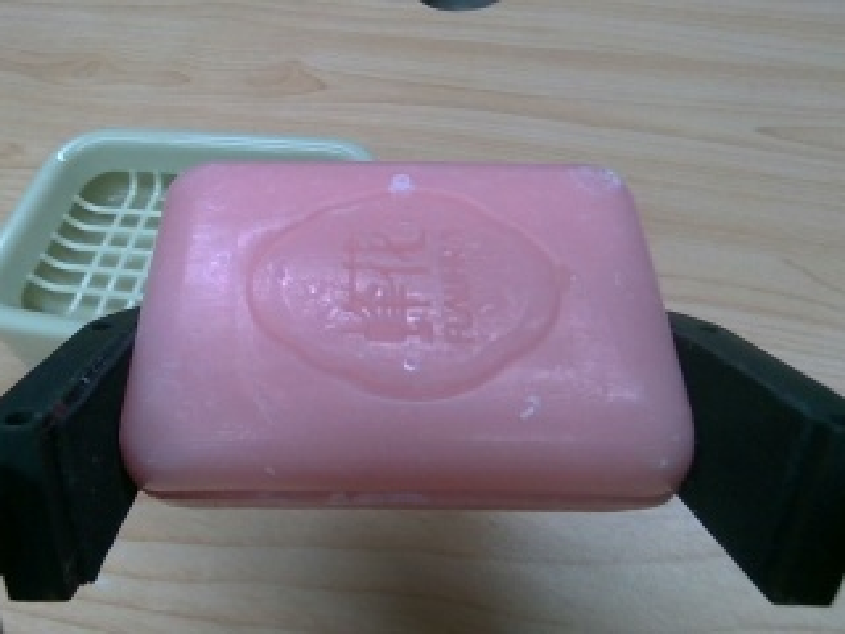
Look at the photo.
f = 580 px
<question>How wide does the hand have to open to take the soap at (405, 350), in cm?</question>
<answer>roughly 4.8 cm</answer>
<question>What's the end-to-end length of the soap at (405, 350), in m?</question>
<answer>close to 0.069 m</answer>
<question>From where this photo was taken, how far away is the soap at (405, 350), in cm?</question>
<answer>Somewhere near 7.2 cm.</answer>
